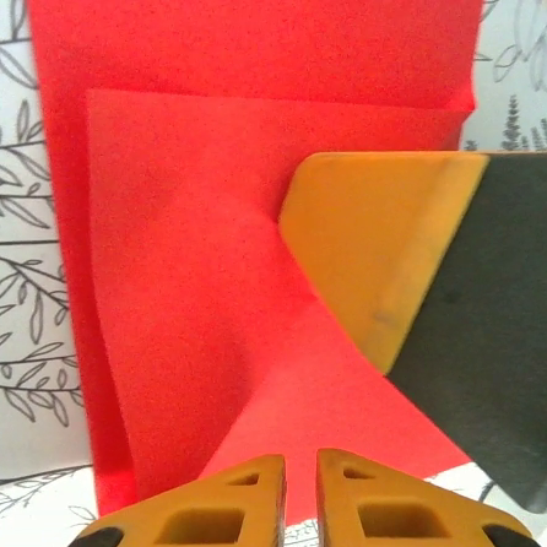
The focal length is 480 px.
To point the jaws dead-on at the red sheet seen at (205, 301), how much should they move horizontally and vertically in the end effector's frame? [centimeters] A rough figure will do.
You'd move 2 centimeters to the left and 3 centimeters up.
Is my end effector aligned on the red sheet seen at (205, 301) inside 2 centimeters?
No.
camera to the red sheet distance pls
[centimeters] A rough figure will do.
Somewhere near 9 centimeters.
